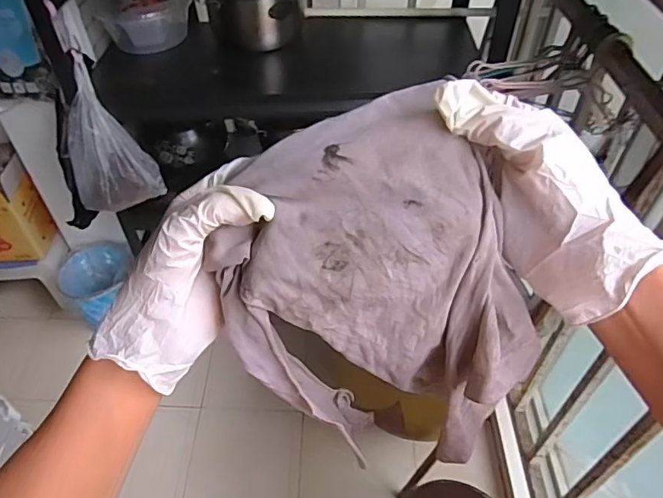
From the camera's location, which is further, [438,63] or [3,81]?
[438,63]

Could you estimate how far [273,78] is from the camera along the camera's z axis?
1.236 metres

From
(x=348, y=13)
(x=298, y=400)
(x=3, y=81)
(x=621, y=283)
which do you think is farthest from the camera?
(x=348, y=13)

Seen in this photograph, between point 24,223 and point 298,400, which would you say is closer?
point 298,400

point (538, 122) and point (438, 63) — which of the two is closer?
point (538, 122)

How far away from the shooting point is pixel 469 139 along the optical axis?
286 millimetres

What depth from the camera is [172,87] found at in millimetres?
1290

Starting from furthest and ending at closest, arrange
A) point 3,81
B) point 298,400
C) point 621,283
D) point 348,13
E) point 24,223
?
point 24,223 → point 348,13 → point 3,81 → point 298,400 → point 621,283

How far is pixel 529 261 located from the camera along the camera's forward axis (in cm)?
29.8

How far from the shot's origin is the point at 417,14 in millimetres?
1285

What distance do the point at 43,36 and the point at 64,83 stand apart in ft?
0.319

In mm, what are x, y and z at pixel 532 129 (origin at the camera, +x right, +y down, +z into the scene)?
(105, -63, 275)

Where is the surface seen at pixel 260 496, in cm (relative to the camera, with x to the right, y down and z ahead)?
(-18.4, 63.9, 126.9)

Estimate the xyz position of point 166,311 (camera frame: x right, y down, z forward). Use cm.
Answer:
(-9.7, 3.7, 28.5)

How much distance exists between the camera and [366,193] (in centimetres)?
28.9

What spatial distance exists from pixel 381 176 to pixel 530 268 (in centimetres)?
10.0

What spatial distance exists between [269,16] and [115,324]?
100.3 centimetres

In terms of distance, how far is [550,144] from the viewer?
270 mm

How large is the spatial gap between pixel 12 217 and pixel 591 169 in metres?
1.532

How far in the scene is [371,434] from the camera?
52.29 inches

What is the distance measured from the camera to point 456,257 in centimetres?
28.6

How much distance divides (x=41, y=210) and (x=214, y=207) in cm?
147.1

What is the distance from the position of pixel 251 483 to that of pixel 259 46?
1.100 meters
